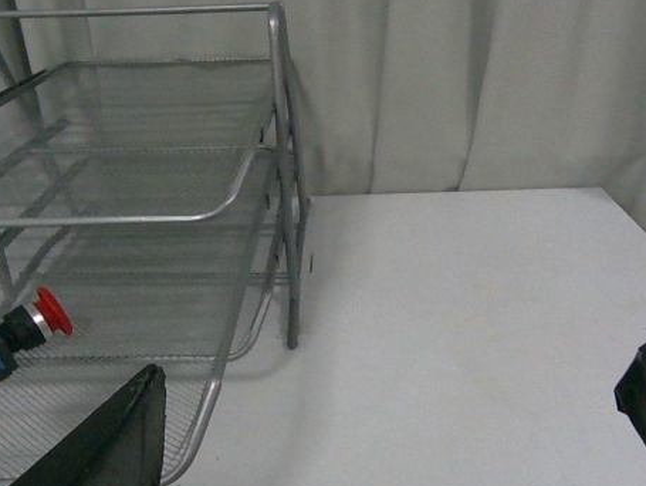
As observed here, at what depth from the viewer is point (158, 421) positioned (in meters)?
0.10

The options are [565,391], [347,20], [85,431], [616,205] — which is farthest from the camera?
[616,205]

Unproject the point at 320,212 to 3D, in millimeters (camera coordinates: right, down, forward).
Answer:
(-3, -38, 711)

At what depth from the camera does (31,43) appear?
2.080 feet

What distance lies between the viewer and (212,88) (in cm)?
65.3

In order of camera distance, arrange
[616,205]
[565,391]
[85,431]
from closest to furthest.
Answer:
1. [85,431]
2. [565,391]
3. [616,205]

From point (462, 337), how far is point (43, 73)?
1.752 ft

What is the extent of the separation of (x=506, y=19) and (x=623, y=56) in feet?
0.52

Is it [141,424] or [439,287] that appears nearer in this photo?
[141,424]

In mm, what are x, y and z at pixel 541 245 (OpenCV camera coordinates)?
(246, 2, 633)

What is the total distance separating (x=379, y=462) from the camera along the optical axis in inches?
15.65

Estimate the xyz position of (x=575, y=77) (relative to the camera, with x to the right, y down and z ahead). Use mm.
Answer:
(298, -195, 658)

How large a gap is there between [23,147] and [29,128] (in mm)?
94

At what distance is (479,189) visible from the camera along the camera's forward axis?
0.74m

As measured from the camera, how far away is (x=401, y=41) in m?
0.63

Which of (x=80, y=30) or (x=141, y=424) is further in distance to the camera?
(x=80, y=30)

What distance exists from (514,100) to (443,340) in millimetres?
329

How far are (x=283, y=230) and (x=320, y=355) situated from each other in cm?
11.7

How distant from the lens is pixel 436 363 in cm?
48.1

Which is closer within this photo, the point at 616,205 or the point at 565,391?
the point at 565,391

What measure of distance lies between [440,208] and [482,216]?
5.2 cm

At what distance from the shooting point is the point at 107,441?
0.08m

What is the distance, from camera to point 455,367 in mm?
477
